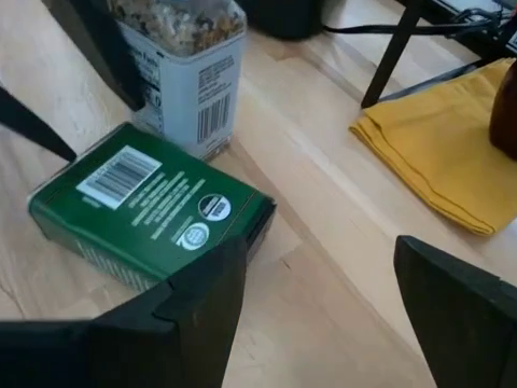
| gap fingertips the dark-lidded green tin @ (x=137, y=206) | 0.077 m |
